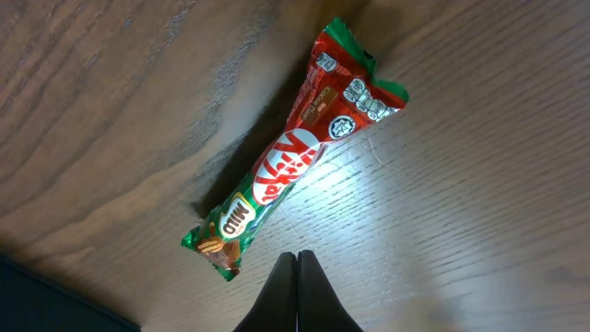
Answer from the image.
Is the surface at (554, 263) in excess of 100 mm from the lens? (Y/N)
Y
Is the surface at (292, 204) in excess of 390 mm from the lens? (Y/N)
N
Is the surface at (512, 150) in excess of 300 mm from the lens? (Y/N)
N
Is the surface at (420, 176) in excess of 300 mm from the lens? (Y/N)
N
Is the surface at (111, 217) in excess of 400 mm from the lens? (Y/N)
N
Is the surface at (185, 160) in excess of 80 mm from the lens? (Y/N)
Y
